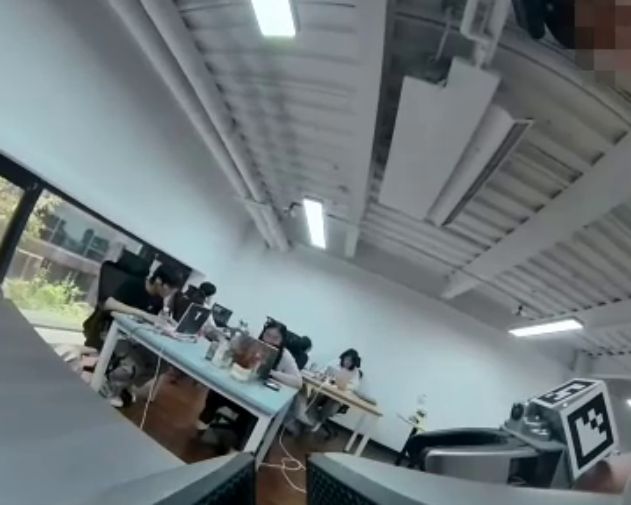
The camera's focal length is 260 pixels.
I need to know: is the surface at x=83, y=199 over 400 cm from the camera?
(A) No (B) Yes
(A)

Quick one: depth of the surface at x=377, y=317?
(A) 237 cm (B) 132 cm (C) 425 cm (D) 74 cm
(C)

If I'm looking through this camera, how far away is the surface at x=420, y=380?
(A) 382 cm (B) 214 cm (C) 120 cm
(A)

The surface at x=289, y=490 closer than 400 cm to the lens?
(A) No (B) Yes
(B)

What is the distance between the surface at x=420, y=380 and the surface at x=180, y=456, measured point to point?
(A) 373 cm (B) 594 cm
(A)

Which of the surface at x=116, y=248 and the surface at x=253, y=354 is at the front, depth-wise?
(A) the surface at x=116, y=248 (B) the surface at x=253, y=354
(B)

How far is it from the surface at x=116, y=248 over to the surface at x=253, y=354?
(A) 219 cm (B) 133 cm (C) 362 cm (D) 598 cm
(A)

